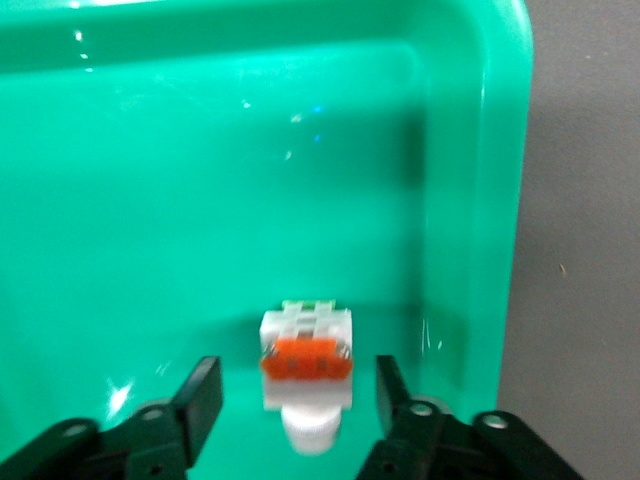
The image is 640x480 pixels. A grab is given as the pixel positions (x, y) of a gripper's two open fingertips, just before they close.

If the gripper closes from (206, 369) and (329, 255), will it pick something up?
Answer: No

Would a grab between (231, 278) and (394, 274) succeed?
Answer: No

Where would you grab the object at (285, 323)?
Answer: [[248, 366], [372, 365]]

